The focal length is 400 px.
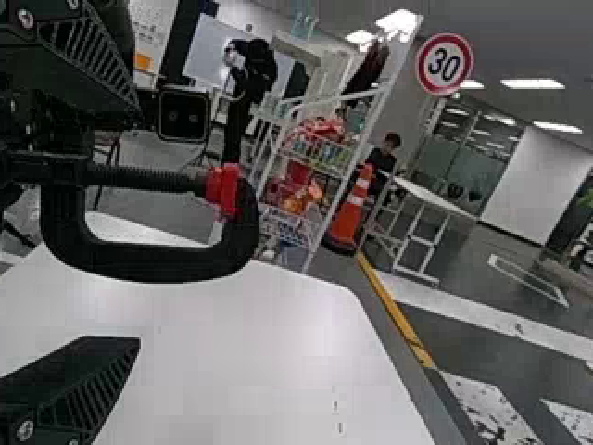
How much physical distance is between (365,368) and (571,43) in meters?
4.841

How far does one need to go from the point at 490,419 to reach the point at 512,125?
549.6 cm

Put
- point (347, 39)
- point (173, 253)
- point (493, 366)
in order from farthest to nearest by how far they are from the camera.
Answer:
point (347, 39)
point (493, 366)
point (173, 253)

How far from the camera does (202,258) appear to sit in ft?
0.687

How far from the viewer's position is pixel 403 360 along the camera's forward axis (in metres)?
2.255

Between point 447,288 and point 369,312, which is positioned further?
point 447,288

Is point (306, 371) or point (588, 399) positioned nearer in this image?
point (306, 371)

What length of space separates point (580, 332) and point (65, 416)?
5.069 meters

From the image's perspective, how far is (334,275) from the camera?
3062mm

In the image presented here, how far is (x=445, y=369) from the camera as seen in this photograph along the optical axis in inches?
91.63

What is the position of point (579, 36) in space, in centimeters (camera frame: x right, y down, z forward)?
(274.1, -181.2, 394.3)

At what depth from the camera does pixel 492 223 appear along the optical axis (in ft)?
21.769

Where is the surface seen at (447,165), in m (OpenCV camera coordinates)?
(2.369, -0.891, 6.384)

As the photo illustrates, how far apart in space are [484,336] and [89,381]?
332.4 cm

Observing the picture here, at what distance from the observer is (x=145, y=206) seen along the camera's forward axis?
2.859m

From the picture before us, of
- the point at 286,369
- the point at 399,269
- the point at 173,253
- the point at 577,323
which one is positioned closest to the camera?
the point at 173,253

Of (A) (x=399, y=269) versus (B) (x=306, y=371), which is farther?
(A) (x=399, y=269)

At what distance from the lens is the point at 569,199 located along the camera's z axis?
6.573 m

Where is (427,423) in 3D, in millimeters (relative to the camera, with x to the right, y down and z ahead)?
(586, 906, 1822)

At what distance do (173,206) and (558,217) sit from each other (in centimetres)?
632.2

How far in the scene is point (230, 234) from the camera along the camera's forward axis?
0.691ft

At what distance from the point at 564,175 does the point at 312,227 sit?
21.519 feet

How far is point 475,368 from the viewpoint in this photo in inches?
97.60
